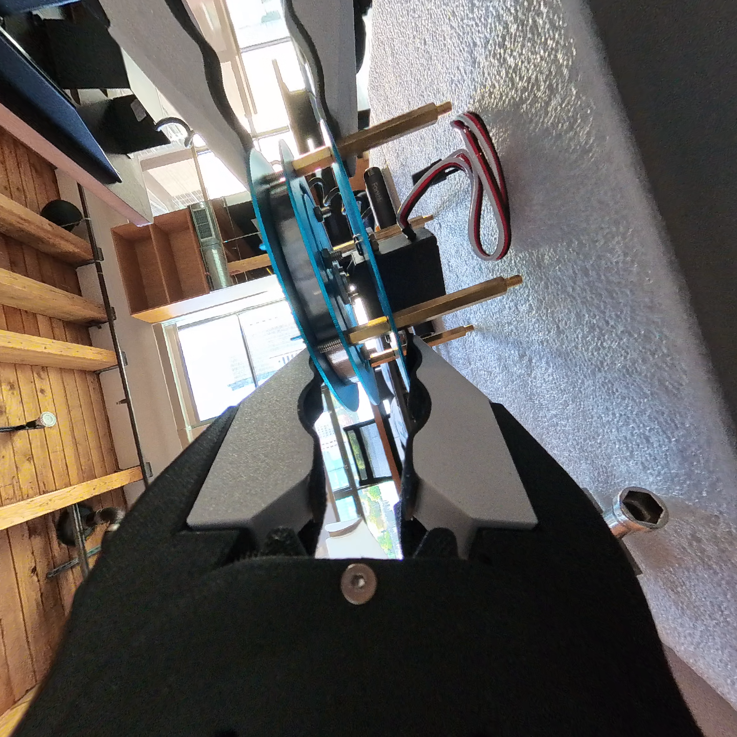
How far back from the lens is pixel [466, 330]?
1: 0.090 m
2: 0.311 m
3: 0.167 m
3
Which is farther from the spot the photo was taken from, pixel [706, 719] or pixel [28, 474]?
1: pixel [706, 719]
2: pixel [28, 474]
2
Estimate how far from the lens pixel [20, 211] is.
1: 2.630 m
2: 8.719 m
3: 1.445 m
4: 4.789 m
1
